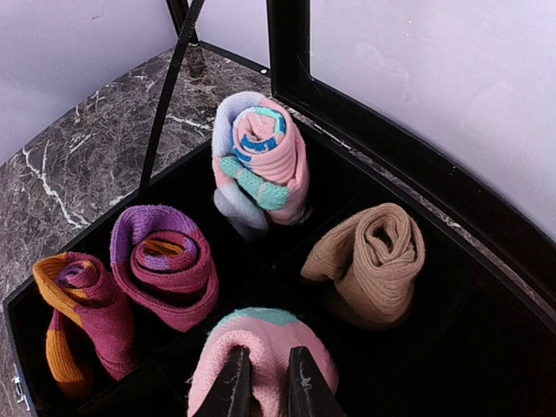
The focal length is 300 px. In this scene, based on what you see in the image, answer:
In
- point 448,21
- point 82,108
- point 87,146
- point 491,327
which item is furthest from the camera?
point 82,108

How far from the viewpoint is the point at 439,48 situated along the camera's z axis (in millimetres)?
191

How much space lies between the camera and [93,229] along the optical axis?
162mm

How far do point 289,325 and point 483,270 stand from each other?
10.0 cm

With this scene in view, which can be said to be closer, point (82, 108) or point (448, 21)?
point (448, 21)

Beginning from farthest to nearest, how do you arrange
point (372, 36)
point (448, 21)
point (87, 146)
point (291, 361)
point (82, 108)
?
1. point (82, 108)
2. point (87, 146)
3. point (372, 36)
4. point (448, 21)
5. point (291, 361)

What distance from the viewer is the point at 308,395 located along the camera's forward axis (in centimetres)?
5.9

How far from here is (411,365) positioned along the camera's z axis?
0.394 feet

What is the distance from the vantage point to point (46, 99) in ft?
1.327

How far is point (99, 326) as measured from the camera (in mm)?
128

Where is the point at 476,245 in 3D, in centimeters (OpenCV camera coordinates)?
(10.9, 1.9, 13.0)

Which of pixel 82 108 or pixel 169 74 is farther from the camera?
pixel 82 108

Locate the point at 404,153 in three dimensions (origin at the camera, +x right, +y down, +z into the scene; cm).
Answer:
(7.4, -3.1, 15.1)

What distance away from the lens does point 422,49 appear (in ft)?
0.672

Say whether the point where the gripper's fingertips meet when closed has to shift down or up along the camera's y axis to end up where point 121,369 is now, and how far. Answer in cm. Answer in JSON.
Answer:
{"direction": "down", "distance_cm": 4.2}

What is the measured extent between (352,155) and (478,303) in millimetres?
112

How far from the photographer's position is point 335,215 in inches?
6.61

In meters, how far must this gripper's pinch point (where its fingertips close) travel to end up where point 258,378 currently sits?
0.013

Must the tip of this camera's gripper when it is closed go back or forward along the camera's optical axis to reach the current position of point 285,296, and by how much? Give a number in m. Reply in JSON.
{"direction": "forward", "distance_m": 0.055}

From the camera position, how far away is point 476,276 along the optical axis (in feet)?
0.410

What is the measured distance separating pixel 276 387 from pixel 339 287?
9.2 centimetres

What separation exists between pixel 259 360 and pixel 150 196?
12.9 cm

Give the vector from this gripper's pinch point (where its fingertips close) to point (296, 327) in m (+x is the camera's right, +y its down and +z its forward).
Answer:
(0.011, -0.001, 0.028)

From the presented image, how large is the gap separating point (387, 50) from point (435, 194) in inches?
6.72

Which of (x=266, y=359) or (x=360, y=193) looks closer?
(x=266, y=359)

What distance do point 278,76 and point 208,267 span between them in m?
0.132

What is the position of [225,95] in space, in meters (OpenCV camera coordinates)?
(-0.055, -0.140, 0.349)
